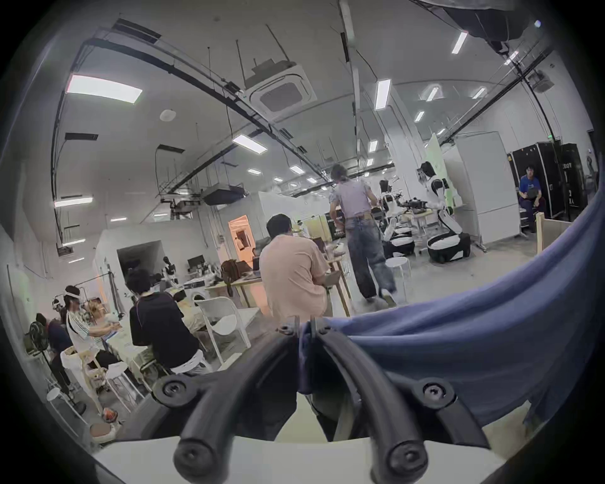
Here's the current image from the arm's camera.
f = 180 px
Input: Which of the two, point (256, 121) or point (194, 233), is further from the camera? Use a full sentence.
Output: Of point (256, 121) and point (194, 233), the camera is farther from point (194, 233).
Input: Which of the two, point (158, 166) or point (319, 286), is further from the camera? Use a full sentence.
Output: Of point (158, 166) and point (319, 286), the camera is farther from point (158, 166).
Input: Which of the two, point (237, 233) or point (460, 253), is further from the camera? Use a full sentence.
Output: Of point (237, 233) and point (460, 253), the camera is farther from point (237, 233).
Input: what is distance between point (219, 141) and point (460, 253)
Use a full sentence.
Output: Measured in 3D, the distance from point (219, 141) to point (460, 253) is 7.0 m.
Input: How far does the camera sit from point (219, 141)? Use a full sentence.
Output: The distance between the lens and point (219, 141) is 5.1 m.
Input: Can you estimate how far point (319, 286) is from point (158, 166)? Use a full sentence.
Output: From point (158, 166) to point (319, 286) it is 7.3 m.
